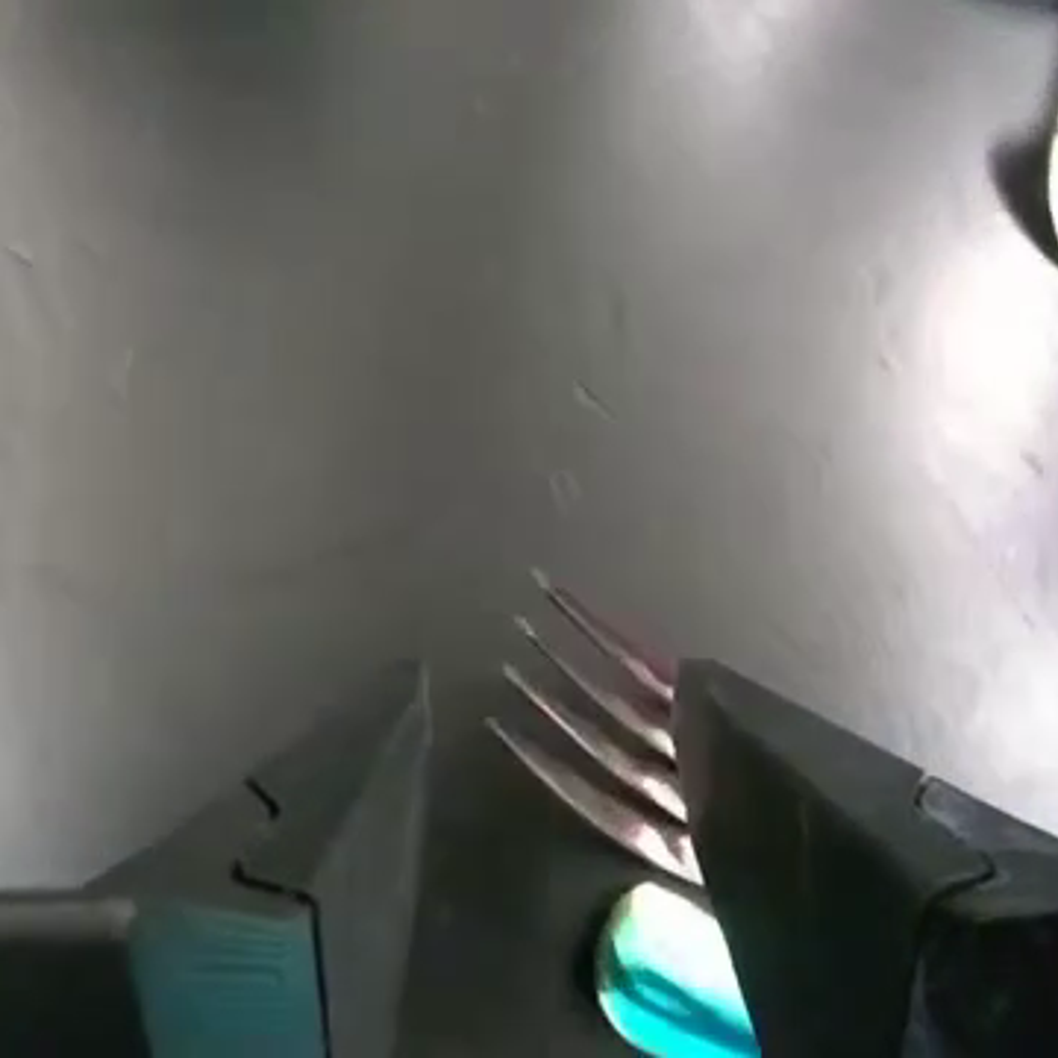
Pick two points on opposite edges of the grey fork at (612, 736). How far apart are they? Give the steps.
Actual size ≈ 2.6 cm
Edge pixels: (566, 805), (664, 662)
Size in pixels = √((664 - 566)² + (805 - 662)²) = 173 px
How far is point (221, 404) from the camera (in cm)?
13.6
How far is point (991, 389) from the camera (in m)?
0.179
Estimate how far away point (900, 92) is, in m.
0.204
